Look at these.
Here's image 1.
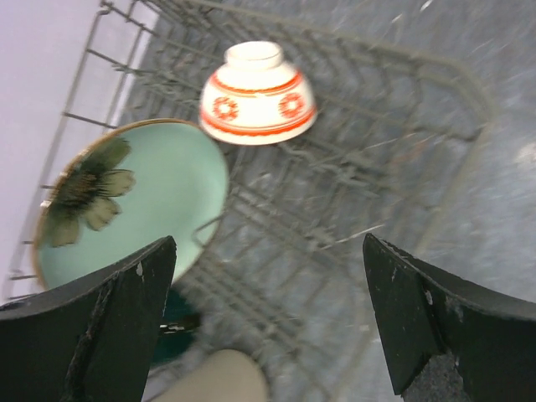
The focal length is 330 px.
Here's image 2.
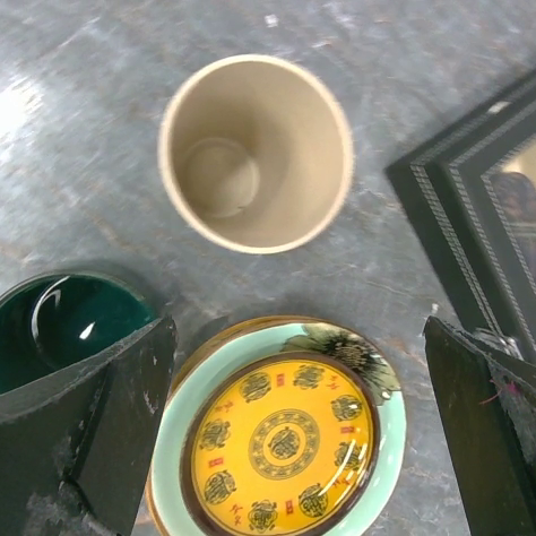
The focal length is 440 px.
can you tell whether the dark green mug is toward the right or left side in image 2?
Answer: Left.
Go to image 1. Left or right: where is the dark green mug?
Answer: Left.
